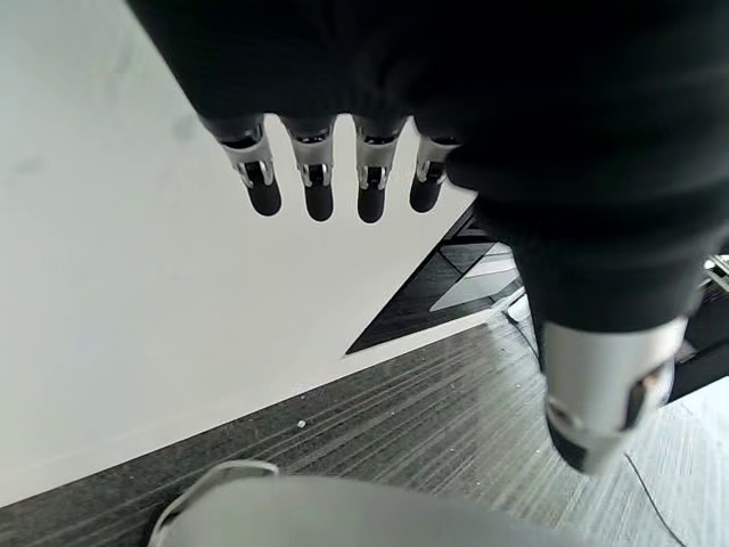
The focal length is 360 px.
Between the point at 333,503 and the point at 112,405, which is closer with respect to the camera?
the point at 333,503

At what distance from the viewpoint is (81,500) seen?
37.8 centimetres

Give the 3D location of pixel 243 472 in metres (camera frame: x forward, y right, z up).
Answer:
(0.470, -0.168, -0.236)

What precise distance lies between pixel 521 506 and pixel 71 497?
0.692 m

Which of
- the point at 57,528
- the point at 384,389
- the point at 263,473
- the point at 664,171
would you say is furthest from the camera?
the point at 384,389

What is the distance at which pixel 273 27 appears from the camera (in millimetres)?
60

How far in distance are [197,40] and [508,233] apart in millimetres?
66

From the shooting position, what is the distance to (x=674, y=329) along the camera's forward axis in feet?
0.213

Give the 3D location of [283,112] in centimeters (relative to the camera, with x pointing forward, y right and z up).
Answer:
(8.2, -2.0, 4.2)

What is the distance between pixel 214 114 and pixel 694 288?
103 mm

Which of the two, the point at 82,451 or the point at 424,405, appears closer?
the point at 82,451

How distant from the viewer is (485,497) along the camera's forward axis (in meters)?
0.640

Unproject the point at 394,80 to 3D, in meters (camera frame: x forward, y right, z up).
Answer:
(0.062, 0.004, 0.037)

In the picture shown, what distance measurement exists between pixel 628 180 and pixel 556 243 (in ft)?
0.045

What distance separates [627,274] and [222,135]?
0.105 m

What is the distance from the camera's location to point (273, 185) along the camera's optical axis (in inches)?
5.77

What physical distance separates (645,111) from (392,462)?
626mm

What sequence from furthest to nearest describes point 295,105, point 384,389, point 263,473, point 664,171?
1. point 384,389
2. point 263,473
3. point 295,105
4. point 664,171

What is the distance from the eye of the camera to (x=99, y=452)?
15.88 inches

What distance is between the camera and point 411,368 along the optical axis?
0.755m

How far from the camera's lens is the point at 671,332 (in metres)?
0.065

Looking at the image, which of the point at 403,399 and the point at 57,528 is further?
the point at 403,399

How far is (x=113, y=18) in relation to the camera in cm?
13.5
